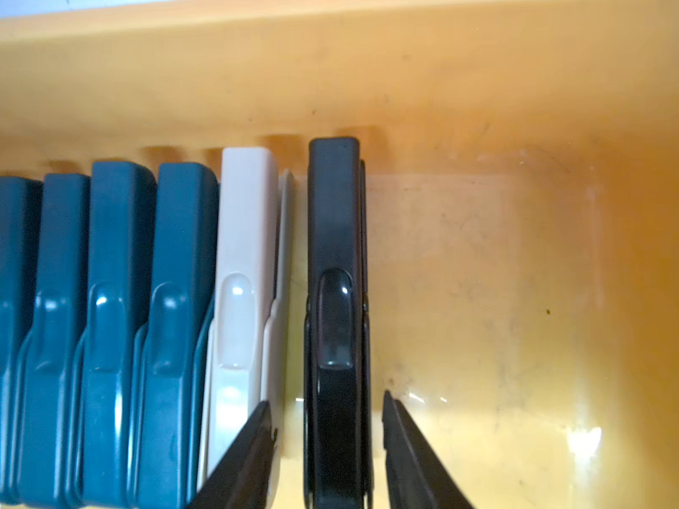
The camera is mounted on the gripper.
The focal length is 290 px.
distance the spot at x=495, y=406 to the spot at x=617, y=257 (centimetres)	9
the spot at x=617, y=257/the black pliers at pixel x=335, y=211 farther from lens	spot at x=617, y=257
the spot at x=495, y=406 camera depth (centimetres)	14
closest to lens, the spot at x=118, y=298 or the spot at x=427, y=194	spot at x=118, y=298
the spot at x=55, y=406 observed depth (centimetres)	12
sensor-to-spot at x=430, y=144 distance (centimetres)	14
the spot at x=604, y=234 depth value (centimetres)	14
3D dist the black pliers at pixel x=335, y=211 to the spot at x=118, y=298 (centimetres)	10
